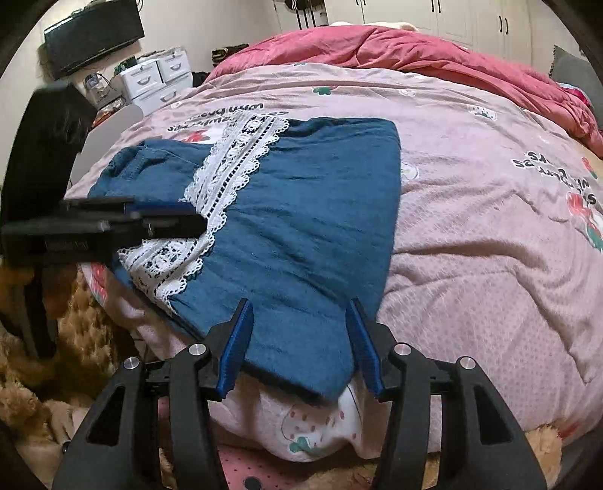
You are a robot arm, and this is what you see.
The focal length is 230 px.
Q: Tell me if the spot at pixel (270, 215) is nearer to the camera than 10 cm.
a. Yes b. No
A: b
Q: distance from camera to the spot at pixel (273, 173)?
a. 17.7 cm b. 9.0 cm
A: a
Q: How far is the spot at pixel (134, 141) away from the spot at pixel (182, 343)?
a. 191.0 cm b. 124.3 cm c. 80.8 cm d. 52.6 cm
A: d
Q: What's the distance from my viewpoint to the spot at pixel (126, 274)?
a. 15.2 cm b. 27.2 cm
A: a
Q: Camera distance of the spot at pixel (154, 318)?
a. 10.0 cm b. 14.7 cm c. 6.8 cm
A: b
